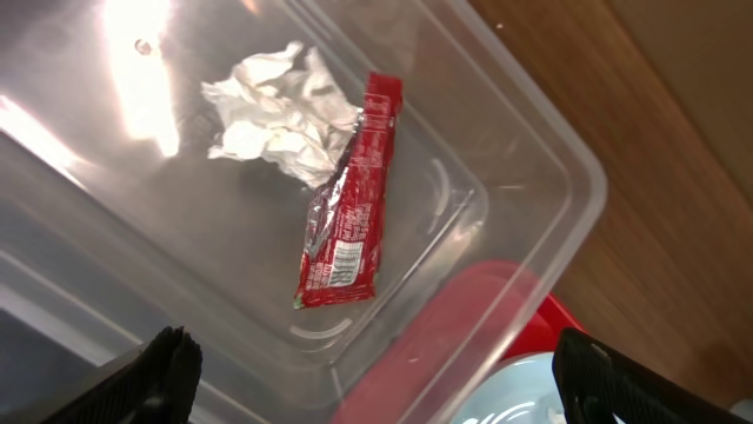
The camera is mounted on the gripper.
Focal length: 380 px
Which has less clearance from the photo's top edge, the red-and-white wrapper or the white tissue?
(1) the red-and-white wrapper (2) the white tissue
Answer: (2) the white tissue
If this photo were rotated 180 degrees, which would then sit nearer the bottom edge, the white tissue or the red-and-white wrapper?
(1) the red-and-white wrapper (2) the white tissue
Answer: (2) the white tissue
